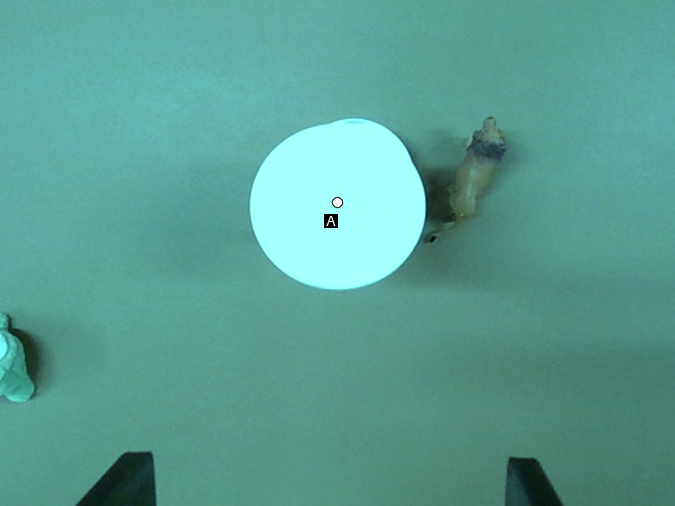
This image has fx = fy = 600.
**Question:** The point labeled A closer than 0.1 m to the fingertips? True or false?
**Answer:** false

